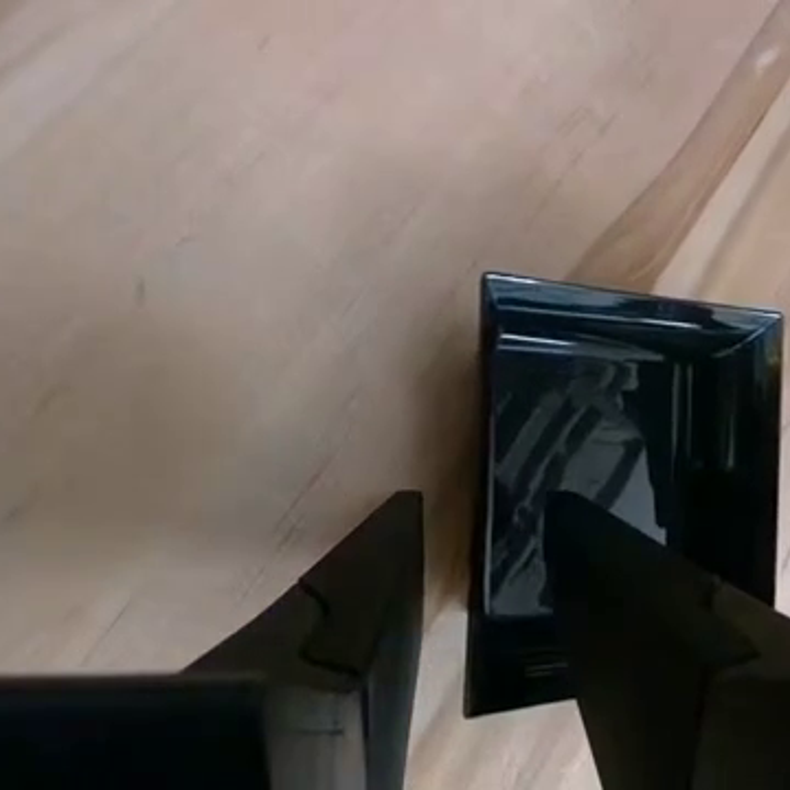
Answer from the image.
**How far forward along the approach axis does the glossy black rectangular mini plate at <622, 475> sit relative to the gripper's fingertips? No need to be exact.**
Still 2 cm.

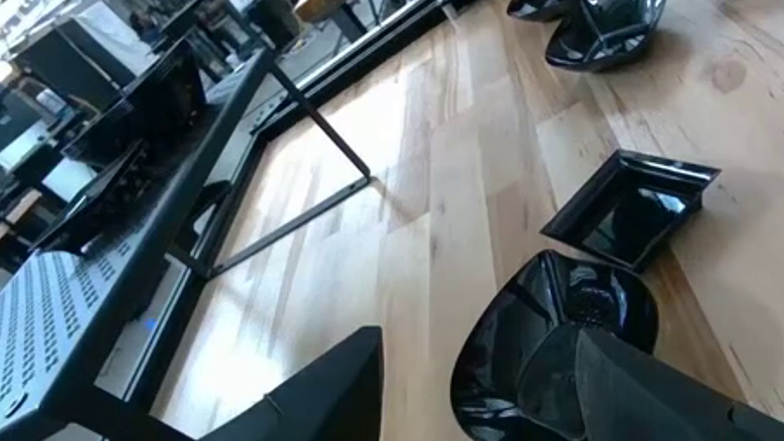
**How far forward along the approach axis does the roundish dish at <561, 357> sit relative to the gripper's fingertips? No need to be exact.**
Still 11 cm.

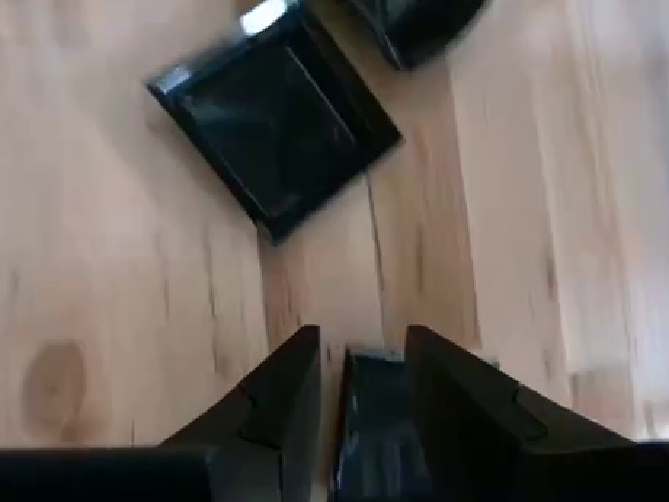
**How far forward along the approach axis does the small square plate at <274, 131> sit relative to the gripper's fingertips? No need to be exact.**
Still 7 cm.

